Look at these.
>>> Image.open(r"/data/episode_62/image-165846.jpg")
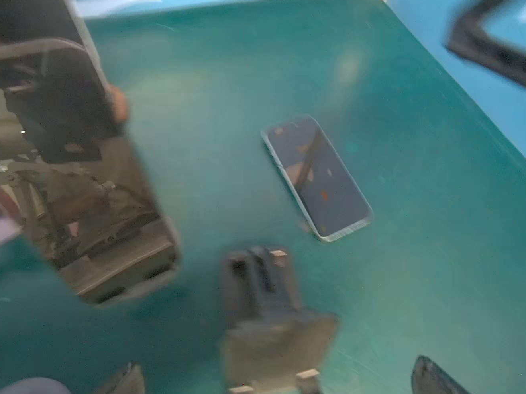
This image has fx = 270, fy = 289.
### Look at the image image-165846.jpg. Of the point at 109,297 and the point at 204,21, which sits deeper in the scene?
the point at 204,21

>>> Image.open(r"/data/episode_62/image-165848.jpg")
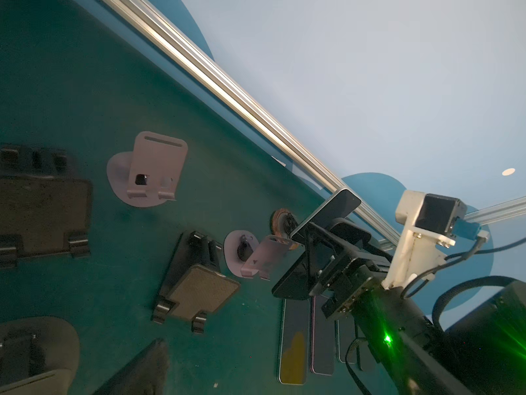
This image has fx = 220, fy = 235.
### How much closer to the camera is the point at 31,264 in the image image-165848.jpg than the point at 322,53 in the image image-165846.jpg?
17.2 centimeters

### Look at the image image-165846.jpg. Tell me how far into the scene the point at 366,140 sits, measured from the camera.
about 33.8 centimeters

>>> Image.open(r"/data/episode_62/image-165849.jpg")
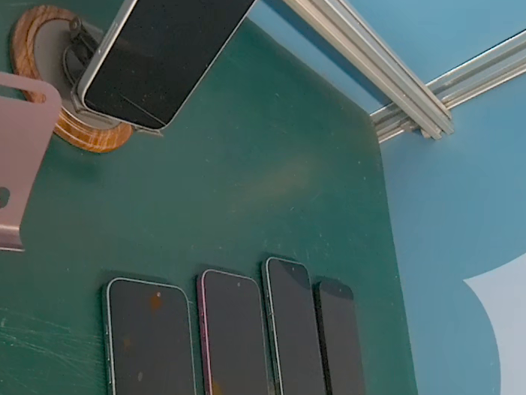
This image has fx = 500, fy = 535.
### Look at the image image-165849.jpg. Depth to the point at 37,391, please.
about 27.7 centimeters

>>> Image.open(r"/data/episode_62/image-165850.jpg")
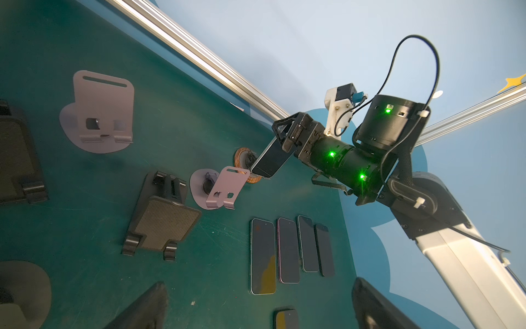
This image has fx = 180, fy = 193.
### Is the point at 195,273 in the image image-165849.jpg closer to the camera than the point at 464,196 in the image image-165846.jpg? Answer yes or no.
no

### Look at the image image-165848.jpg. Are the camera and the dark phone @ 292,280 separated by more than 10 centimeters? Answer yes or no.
yes

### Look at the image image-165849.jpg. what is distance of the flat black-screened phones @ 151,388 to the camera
about 33.1 centimeters

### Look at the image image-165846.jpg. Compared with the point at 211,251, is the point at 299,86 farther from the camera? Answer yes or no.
yes

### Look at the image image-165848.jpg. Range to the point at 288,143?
about 49.2 centimeters

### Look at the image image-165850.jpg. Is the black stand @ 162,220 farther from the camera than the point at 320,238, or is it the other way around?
the point at 320,238

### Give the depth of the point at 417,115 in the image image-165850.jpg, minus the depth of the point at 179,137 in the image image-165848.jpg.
-21.4 centimeters

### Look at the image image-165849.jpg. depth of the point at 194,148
about 46.4 centimeters

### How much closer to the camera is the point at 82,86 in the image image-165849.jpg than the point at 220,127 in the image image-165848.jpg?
18.9 centimeters

